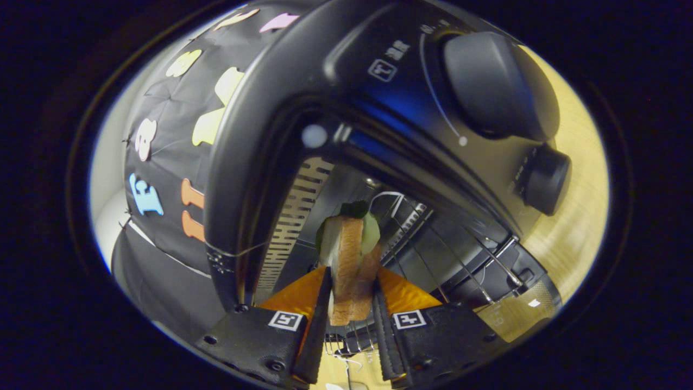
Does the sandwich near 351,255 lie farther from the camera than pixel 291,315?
yep
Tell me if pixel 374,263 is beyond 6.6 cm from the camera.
yep
